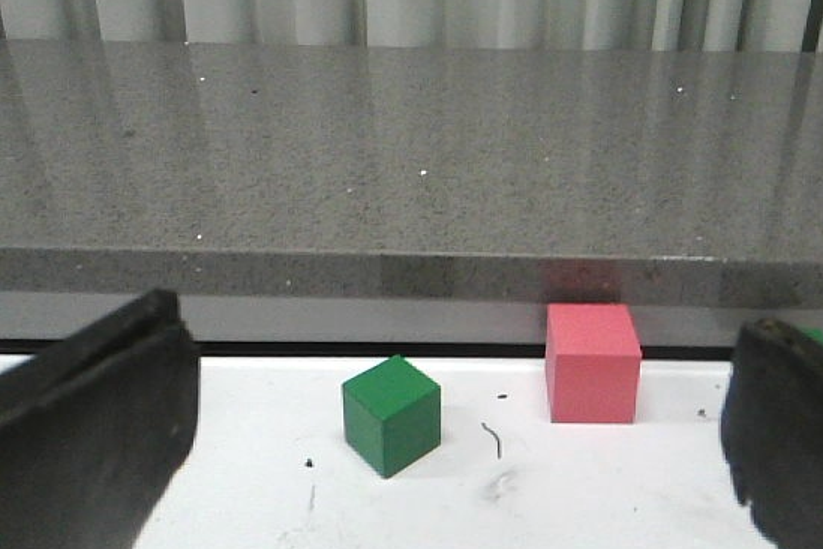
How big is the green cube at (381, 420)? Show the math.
Real size ≈ 7.3 cm
Edges: (348, 442), (436, 385)
Size in the image = sqrt((436 - 348)^2 + (442 - 385)^2) = 105 px
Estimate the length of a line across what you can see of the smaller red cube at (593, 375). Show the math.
Real size ≈ 8.2 cm
Edges: (593, 305), (593, 422)
Size in the image = 422 - 305 = 117 px
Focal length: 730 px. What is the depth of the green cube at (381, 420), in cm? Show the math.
Distance from the camera = focal length * real size / size in the image = 730 * 7.3 / 105 = 50.8 cm
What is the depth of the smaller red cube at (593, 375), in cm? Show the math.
Distance from the camera = focal length * real size / size in the image = 730 * 8.2 / 117 = 51.2 cm
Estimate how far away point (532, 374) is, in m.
0.573
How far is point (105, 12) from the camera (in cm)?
110.2
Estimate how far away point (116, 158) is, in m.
0.706
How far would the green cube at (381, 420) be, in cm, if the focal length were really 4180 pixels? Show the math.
Distance from the camera = focal length * real size / size in the image = 4180 * 7.3 / 105 = 290.6 cm
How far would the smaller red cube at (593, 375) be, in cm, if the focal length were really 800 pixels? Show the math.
Distance from the camera = focal length * real size / size in the image = 800 * 8.2 / 117 = 56.1 cm
